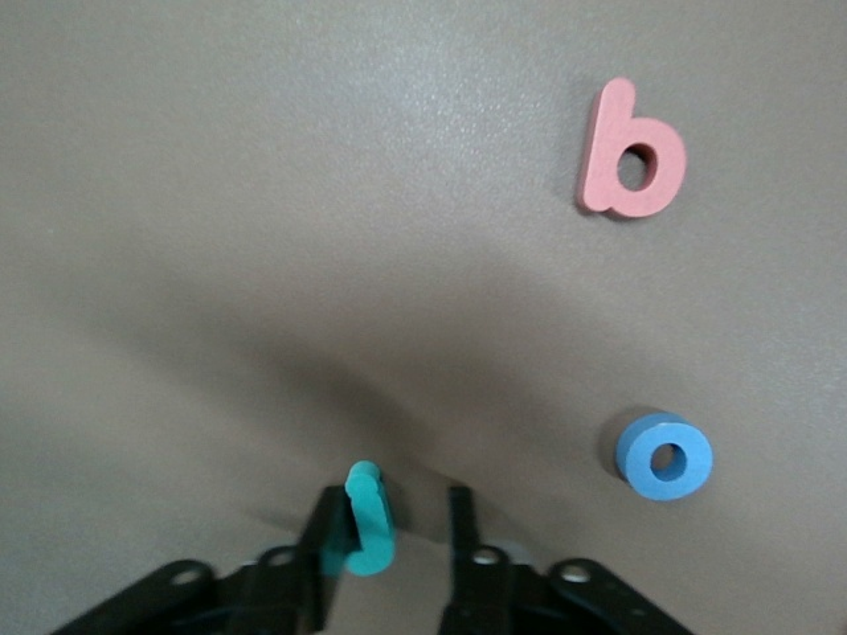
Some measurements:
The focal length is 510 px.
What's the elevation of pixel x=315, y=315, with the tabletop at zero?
It's 0 mm up.
